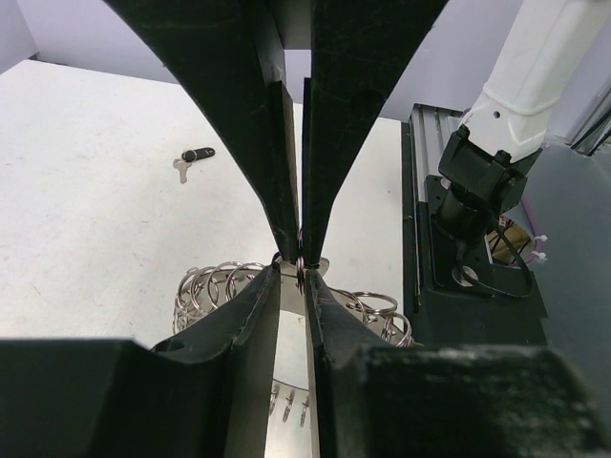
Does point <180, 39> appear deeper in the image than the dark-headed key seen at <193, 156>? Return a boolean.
false

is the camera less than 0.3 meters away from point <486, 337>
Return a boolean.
false

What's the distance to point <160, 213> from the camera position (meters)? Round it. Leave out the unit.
0.47

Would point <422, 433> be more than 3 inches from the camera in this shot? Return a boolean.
false

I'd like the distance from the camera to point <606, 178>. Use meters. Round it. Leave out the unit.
0.60

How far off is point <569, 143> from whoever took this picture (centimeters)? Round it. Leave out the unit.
65

